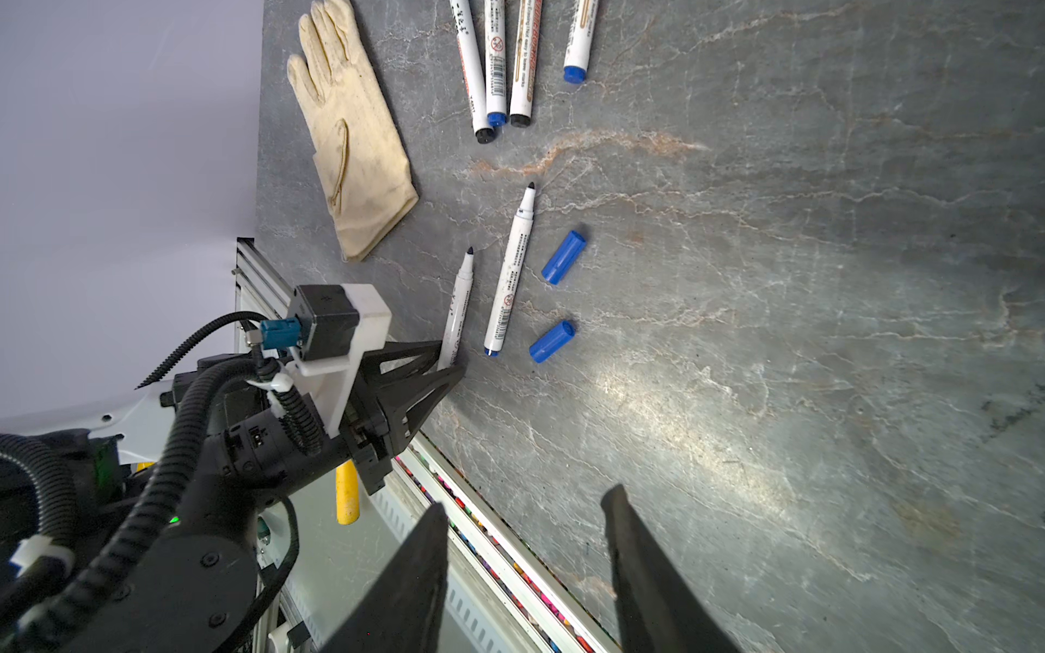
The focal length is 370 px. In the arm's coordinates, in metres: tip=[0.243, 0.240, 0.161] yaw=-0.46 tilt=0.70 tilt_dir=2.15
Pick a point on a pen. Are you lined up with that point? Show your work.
Pen: at (524, 216)
Where the gripper would land if lowered straight down: (675, 377)
Gap right in the picture ≈ -0.101 m
Gap up in the picture ≈ 0.092 m
Picture right, in the arm's axes = (cos(yaw), sin(yaw)) = (cos(-0.46), sin(-0.46)) = (0.896, -0.444)
Picture up, in the arm's axes = (-sin(yaw), cos(yaw)) = (0.444, 0.896)
Move = gap right · picture right + gap up · picture up = -0.101 · (0.896, -0.444) + 0.092 · (0.444, 0.896) = (-0.050, 0.127) m
Target = tip + move = (0.243, 0.240) + (-0.050, 0.127) = (0.193, 0.367) m
Length of the move = √((-0.050)² + 0.127²) = 0.136 m
Lined up (within 0.02 m)? 0.136 ≥ 0.02, so no
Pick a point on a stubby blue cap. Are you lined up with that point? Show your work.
Stubby blue cap: at (575, 73)
Where the gripper would land if lowered straight down: (675, 377)
Gap right in the picture ≈ -0.063 m
Gap up in the picture ≈ 0.167 m
Picture right, in the arm's axes = (cos(yaw), sin(yaw)) = (cos(-0.46), sin(-0.46)) = (0.896, -0.444)
Picture up, in the arm's axes = (-sin(yaw), cos(yaw)) = (0.444, 0.896)
Move = gap right · picture right + gap up · picture up = -0.063 · (0.896, -0.444) + 0.167 · (0.444, 0.896) = (0.018, 0.178) m
Target = tip + move = (0.243, 0.240) + (0.018, 0.178) = (0.261, 0.418) m
Length of the move = √(0.018² + 0.178²) = 0.179 m
Lined up (within 0.02 m)? 0.179 ≥ 0.02, so no
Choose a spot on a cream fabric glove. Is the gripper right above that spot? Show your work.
Cream fabric glove: at (361, 159)
Where the gripper would land if lowered straight down: (675, 377)
Gap right in the picture ≈ -0.310 m
Gap up in the picture ≈ 0.159 m
Picture right, in the arm's axes = (cos(yaw), sin(yaw)) = (cos(-0.46), sin(-0.46)) = (0.896, -0.444)
Picture up, in the arm's axes = (-sin(yaw), cos(yaw)) = (0.444, 0.896)
Move = gap right · picture right + gap up · picture up = -0.310 · (0.896, -0.444) + 0.159 · (0.444, 0.896) = (-0.207, 0.280) m
Target = tip + move = (0.243, 0.240) + (-0.207, 0.280) = (0.036, 0.520) m
Length of the move = √((-0.207)² + 0.280²) = 0.348 m
Lined up (within 0.02 m)? 0.348 ≥ 0.02, so no
